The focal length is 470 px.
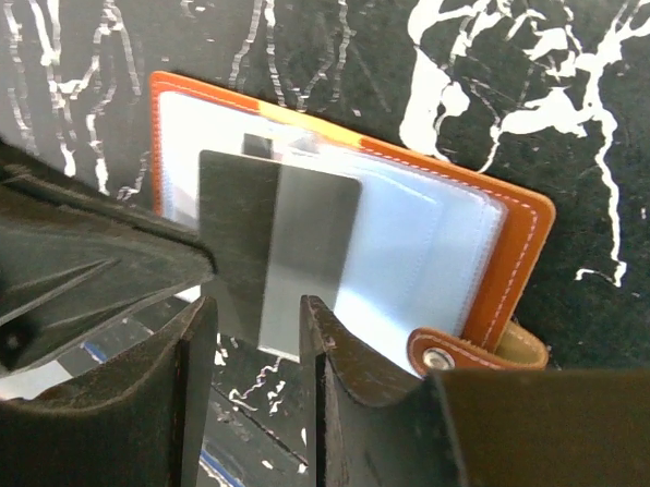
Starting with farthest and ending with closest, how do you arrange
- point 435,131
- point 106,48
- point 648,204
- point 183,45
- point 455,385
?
point 106,48, point 183,45, point 435,131, point 648,204, point 455,385

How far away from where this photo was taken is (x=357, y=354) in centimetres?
9.4

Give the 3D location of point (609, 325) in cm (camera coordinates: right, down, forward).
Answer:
(7.6, 2.2, 13.4)

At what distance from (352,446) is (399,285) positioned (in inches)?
3.78

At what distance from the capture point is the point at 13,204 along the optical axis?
130mm

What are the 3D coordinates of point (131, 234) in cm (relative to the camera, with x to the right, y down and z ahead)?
(-6.5, -0.3, 15.3)

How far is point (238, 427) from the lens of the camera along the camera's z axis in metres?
0.266

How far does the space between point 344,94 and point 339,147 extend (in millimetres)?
17

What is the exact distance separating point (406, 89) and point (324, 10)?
3.6 cm

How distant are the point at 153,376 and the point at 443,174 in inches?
3.90

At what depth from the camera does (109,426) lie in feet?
0.191

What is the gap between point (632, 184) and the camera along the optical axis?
12.0cm

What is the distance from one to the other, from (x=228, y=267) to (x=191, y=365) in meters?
0.074

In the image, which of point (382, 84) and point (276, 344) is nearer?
point (382, 84)

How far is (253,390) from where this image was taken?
239 mm

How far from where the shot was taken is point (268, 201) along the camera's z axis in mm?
165

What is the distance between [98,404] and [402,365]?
0.120 m

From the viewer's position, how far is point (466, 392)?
0.035m

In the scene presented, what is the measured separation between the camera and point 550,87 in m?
0.121

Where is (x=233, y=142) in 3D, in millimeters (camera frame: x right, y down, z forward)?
(-33, -36, 168)

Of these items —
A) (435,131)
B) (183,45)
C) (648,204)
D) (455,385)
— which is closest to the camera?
(455,385)

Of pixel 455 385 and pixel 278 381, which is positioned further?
pixel 278 381

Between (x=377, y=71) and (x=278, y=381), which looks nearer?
(x=377, y=71)
